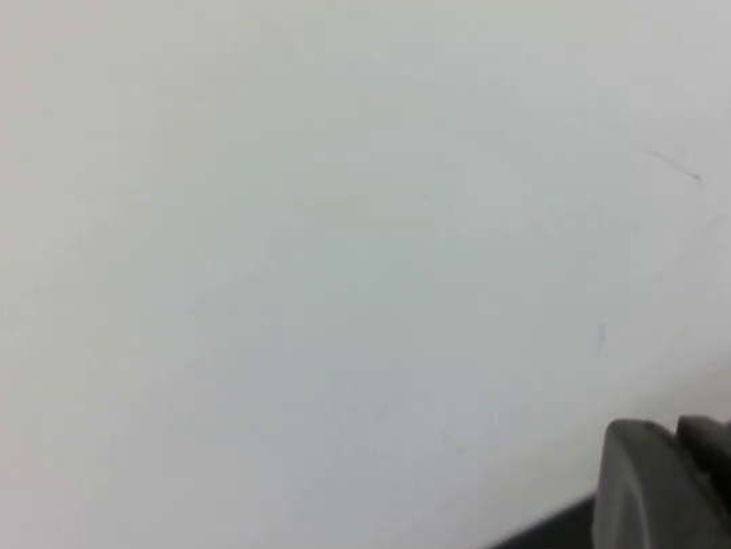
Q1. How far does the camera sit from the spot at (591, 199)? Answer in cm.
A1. 67.7 centimeters.

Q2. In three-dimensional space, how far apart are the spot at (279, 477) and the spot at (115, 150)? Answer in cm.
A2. 27.6 centimeters.

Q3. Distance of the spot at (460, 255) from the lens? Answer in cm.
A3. 63.9 centimeters.

